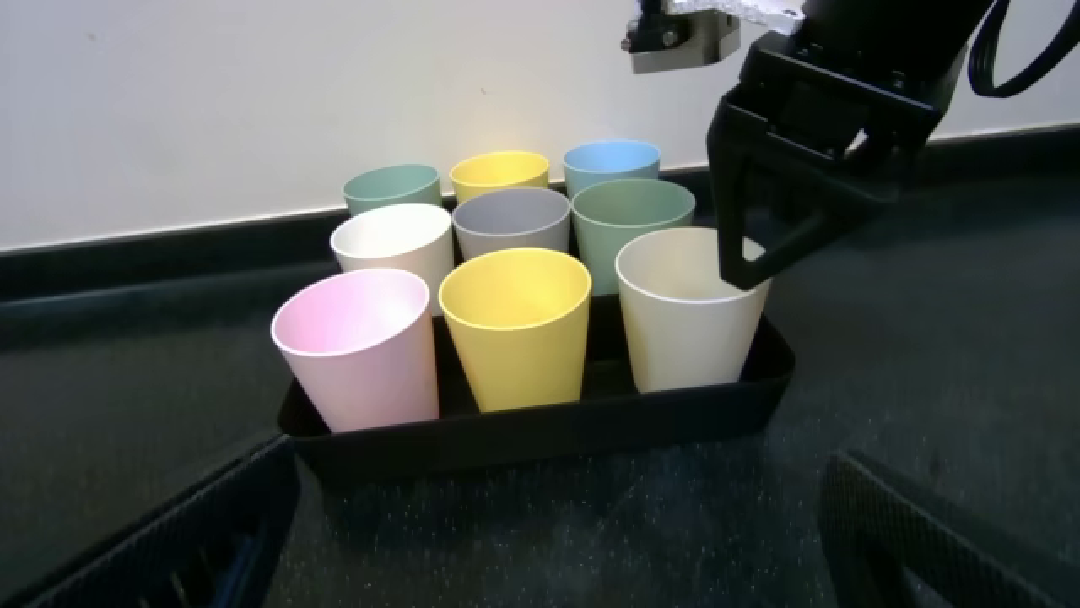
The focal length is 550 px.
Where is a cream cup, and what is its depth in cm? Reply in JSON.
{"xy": [684, 321], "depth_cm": 25.5}
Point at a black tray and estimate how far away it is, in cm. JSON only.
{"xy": [540, 429], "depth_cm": 26.7}
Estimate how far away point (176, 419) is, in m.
0.340
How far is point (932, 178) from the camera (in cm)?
51.5
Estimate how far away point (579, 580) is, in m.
0.232
